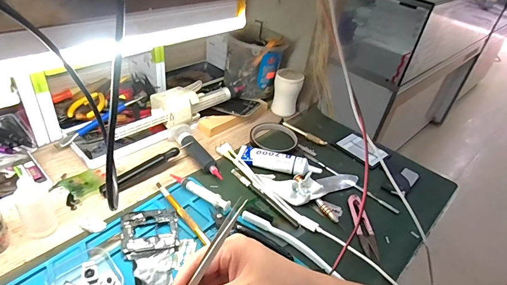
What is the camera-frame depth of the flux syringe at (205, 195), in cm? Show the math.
Edge pixels: (173, 175), (230, 209)
Real span across the line of sight ~ 9.2 cm
Span in the image = sqrt((230 - 173)**2 + (209 - 175)**2) = 66 px
Focal length ~ 330 px
Distance from the camera = focal length * real span / span in the image = 330 * 9.2 / 66 = 46.0 cm
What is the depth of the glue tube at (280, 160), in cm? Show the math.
Edge pixels: (238, 153), (321, 172)
Real span across the line of sight ~ 13.7 cm
Span in the image = sqrt((321 - 238)**2 + (172 - 153)**2) = 85 px
Distance from the camera = focal length * real span / span in the image = 330 * 13.7 / 85 = 53.2 cm
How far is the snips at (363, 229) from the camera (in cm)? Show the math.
Edge pixels: (352, 194), (374, 260)
Real span across the line of sight ~ 9.7 cm
Span in the image = sqrt((374 - 352)**2 + (260 - 194)**2) = 70 px
Distance from the camera = focal length * real span / span in the image = 330 * 9.7 / 70 = 45.7 cm
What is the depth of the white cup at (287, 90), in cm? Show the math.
Edge pixels: (292, 70), (279, 116)
Real span across the line of sight ~ 9.7 cm
Span in the image = sqrt((292 - 279)**2 + (116 - 70)**2) = 48 px
Distance from the camera = focal length * real span / span in the image = 330 * 9.7 / 48 = 66.7 cm
